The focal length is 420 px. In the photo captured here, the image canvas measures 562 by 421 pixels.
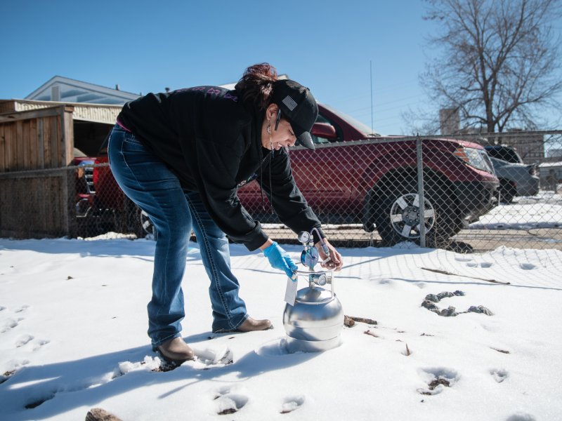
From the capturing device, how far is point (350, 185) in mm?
5551

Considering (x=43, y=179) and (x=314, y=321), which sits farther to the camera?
(x=43, y=179)

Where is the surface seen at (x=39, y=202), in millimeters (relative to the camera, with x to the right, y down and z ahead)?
(-4503, -151, 7746)

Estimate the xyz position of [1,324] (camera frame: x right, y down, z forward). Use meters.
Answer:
(-1.92, 0.78, 2.85)

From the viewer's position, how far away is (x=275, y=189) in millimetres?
2469

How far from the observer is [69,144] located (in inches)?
290

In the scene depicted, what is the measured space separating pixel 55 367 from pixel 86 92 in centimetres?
2161

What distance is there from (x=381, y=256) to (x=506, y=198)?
6781 millimetres

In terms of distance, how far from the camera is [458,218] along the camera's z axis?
5023 mm

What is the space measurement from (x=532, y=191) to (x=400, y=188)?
808 cm

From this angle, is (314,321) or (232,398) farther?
(314,321)

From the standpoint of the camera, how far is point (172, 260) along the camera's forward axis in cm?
218

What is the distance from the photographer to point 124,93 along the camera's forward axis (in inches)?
812

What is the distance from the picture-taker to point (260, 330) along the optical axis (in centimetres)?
253

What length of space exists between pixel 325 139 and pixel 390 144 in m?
1.02

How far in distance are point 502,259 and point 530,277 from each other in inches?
30.4

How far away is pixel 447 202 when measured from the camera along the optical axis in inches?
199

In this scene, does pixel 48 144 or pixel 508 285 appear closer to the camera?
pixel 508 285

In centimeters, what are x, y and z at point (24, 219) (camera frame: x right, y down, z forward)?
(-492, 18, 795)

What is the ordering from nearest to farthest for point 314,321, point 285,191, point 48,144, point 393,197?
1. point 314,321
2. point 285,191
3. point 393,197
4. point 48,144

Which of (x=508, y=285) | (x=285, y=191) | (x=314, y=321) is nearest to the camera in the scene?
(x=314, y=321)

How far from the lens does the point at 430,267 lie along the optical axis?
13.5 feet

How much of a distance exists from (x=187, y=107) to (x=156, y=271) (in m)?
0.87
